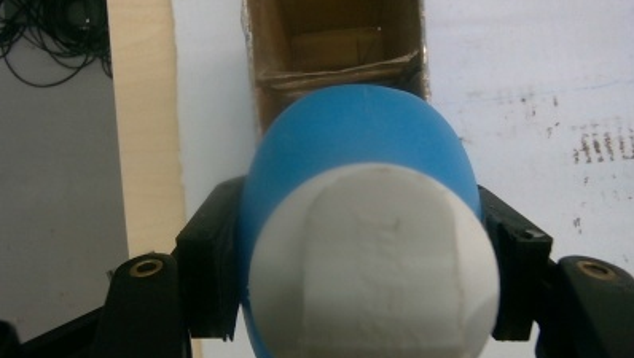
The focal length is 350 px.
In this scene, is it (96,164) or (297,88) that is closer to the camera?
(297,88)

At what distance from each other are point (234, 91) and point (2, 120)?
3.953ft

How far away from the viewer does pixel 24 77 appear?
111.2 cm

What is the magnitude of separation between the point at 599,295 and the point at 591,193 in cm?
37.4

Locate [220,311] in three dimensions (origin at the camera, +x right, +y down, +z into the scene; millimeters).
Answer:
(-21, 29, 75)

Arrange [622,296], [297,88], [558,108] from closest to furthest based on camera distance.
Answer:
[622,296] < [297,88] < [558,108]

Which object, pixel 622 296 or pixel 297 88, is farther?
pixel 297 88

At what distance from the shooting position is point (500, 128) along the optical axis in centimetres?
36.0

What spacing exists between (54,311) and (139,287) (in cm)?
139.9

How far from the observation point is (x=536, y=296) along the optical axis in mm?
76

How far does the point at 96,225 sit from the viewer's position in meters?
1.093

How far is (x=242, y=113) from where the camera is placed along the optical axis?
0.384 meters

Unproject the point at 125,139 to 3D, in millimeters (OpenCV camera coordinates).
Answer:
(-232, -48, 412)

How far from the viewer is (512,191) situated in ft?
1.184

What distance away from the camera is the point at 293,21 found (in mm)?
335

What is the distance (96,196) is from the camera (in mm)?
1091

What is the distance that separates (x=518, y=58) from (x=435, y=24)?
92 millimetres

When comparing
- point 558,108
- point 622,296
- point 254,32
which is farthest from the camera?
point 558,108

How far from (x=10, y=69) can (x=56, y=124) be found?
0.811 feet

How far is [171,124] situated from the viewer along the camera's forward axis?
404mm

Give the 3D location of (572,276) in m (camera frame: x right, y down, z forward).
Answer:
(0.049, 0.019, 0.066)

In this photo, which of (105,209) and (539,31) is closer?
(539,31)

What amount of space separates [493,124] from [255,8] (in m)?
0.268
